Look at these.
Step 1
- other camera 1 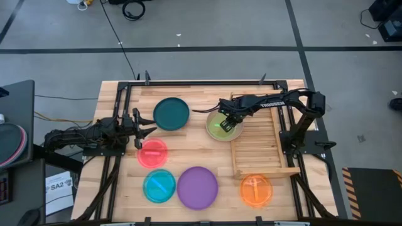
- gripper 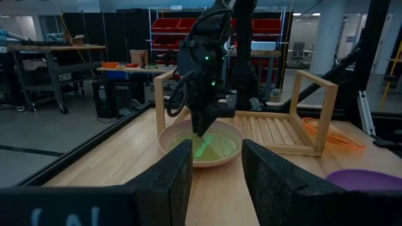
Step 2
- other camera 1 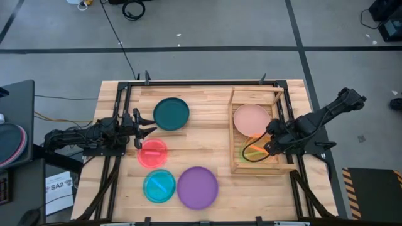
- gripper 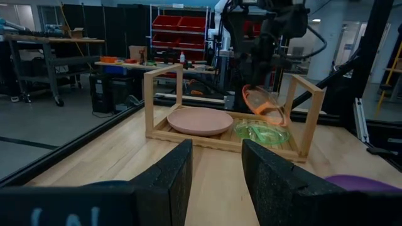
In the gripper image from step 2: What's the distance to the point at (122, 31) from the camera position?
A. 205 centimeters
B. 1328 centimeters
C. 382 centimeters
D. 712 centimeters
C

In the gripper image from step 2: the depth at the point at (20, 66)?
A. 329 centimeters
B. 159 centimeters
A

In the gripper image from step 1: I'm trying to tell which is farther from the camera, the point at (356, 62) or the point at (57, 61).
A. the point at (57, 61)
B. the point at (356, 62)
A

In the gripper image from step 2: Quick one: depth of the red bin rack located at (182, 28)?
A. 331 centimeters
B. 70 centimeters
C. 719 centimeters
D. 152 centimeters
A

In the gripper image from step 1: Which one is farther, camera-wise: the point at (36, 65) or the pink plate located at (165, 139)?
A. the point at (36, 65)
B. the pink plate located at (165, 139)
A

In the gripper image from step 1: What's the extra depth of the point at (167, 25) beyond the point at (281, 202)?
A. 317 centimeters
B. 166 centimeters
A

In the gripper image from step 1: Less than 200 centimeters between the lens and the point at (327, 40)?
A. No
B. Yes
A

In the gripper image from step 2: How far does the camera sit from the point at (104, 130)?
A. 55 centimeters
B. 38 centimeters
A

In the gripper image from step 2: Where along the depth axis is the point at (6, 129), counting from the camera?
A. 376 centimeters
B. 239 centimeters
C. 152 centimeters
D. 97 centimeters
B

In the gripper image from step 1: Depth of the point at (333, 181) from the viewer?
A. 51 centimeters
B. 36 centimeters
B

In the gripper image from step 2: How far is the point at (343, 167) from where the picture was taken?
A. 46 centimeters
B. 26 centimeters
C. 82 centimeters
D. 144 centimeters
A

